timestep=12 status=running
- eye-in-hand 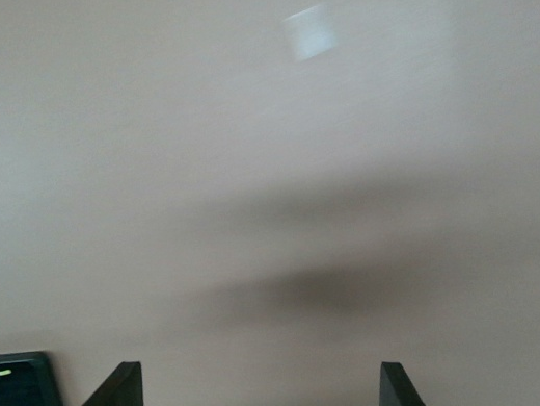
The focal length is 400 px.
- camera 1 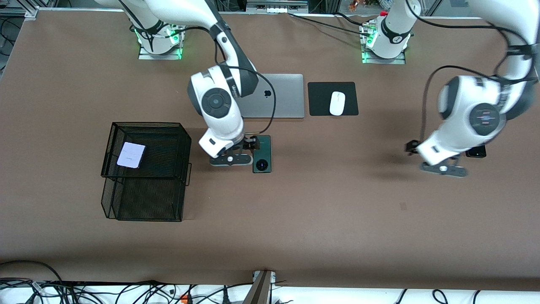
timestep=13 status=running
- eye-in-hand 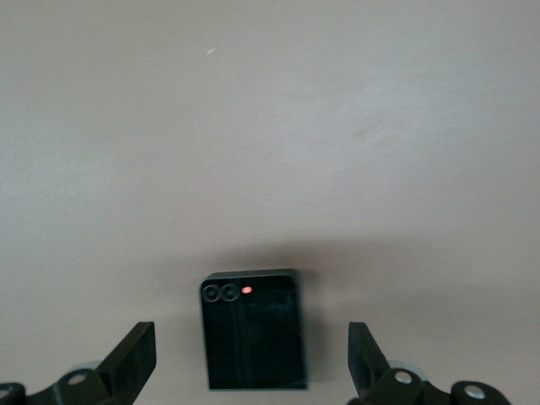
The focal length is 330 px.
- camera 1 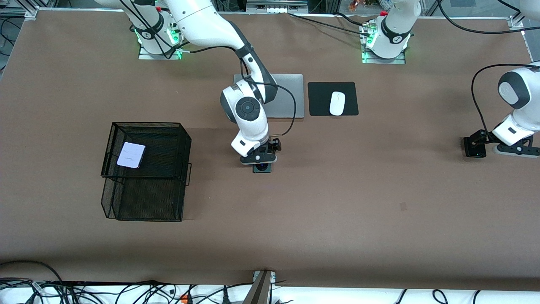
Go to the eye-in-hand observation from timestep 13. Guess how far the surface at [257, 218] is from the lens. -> Estimated at 23.6 centimeters.
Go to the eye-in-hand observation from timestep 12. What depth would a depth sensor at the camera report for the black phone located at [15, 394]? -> The depth is 36.6 centimeters.
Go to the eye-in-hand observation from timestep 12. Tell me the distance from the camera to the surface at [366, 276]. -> Around 30.5 centimeters.
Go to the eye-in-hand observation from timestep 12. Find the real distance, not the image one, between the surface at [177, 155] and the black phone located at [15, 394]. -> Around 27.0 centimeters.
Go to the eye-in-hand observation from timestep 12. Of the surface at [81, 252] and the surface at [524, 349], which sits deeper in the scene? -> The surface at [81, 252] is the more distant one.
